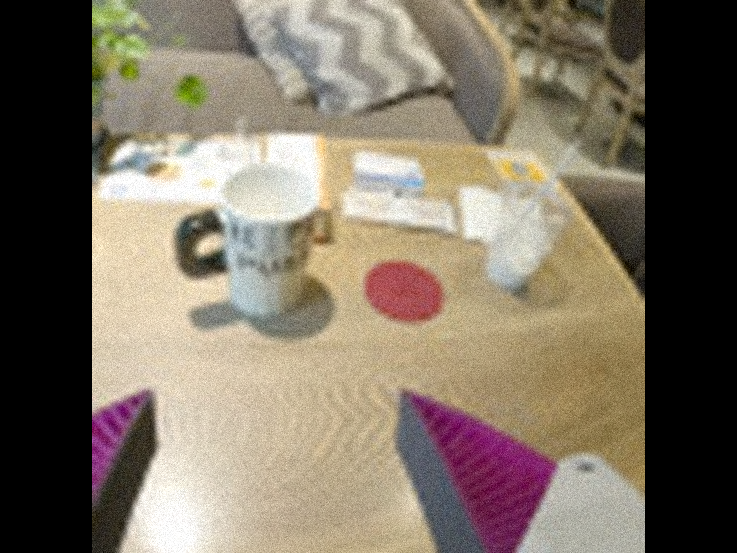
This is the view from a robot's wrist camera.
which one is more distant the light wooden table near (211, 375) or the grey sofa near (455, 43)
It's the grey sofa.

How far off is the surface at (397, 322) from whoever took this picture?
Looks like 52.9 cm.

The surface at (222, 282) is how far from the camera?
Close to 52.2 cm.

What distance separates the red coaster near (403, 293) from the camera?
Approximately 55.9 cm.

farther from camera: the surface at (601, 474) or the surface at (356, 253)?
The farther one is the surface at (356, 253).

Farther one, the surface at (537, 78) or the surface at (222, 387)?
That would be the surface at (537, 78).

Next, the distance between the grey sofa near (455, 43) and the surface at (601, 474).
I'd say 149.1 cm.

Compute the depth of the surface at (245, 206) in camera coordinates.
Its depth is about 46.1 cm.

